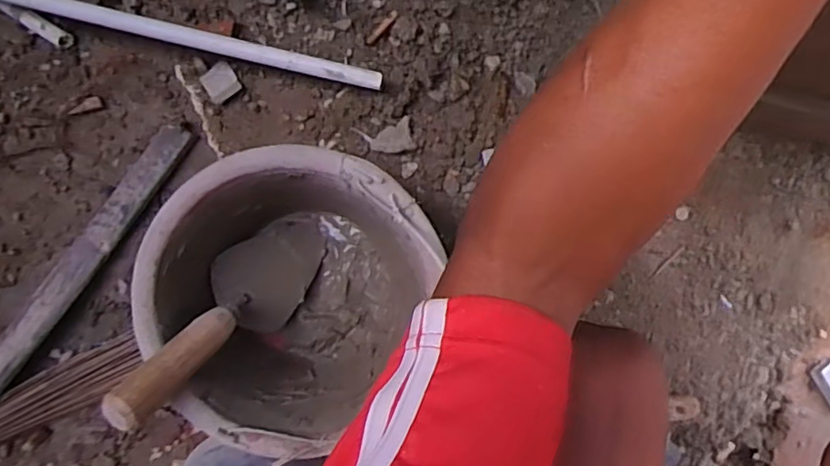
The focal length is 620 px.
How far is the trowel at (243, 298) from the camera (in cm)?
55.3
